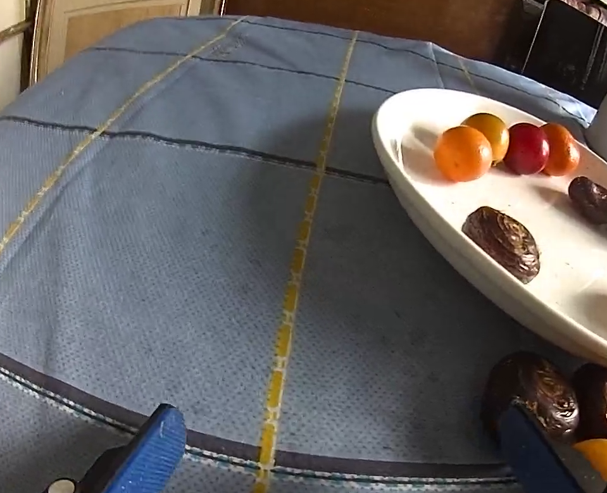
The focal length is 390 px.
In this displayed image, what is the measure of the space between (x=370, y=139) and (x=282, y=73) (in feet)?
0.437

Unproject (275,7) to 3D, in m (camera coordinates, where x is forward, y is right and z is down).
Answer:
(0.958, -0.094, -0.682)

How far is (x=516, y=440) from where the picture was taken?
0.087m

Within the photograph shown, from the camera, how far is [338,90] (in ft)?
1.063

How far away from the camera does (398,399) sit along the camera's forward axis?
13.1 cm

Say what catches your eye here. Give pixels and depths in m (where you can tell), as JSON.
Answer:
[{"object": "white oval plate", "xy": [399, 148]}, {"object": "loose dark fruits", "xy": [539, 396], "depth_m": 0.112}, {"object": "round table", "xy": [96, 238], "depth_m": 0.170}]

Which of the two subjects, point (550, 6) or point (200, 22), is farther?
point (550, 6)

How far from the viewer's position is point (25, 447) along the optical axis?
0.098 m

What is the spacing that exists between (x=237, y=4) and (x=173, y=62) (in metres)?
0.806

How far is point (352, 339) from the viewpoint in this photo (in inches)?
5.84

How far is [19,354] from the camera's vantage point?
0.400 feet

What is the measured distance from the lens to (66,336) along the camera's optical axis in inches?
5.17

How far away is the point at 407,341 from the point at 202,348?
0.265 feet

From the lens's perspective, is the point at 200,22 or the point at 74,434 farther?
the point at 200,22

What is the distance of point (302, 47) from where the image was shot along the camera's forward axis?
41.0cm

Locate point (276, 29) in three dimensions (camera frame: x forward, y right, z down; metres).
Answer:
(0.459, -0.041, -0.289)

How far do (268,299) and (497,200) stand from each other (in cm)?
15.8

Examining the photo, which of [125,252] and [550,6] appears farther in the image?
[550,6]
